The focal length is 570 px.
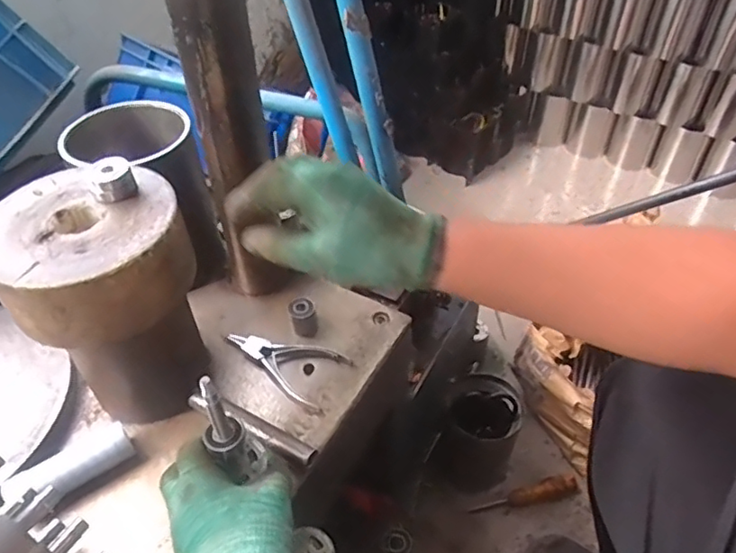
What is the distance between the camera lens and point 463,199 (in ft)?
4.788

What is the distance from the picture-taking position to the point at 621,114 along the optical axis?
153.8 centimetres

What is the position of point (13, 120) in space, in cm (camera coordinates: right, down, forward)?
(-39.9, -17.6, 64.3)

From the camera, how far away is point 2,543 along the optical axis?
1.087 ft

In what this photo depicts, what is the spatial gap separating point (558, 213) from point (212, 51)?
44.45 inches

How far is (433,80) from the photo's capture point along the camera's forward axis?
1505 mm

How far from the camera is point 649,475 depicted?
485mm

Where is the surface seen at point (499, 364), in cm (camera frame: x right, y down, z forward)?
(26.4, 17.6, 114.9)

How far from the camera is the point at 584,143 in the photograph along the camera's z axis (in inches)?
65.05

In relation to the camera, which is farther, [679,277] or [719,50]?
[719,50]

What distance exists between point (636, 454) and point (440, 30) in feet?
4.220

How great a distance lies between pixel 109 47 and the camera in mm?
1070

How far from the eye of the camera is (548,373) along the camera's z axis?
0.943 m

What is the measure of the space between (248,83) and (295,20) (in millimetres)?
160

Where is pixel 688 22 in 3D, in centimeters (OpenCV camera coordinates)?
(74.2, -58.9, 132.6)

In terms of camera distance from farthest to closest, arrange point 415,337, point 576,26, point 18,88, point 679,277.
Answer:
point 576,26 > point 415,337 > point 18,88 > point 679,277

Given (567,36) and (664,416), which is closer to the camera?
(664,416)

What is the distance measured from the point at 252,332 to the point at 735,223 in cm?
137.2

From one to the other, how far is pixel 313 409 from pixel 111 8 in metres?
0.864

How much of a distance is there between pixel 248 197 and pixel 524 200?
46.57 inches

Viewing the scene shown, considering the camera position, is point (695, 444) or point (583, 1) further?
point (583, 1)

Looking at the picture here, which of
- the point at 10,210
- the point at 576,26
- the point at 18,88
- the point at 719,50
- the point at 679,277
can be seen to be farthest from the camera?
the point at 576,26

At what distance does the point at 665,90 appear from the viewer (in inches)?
57.44
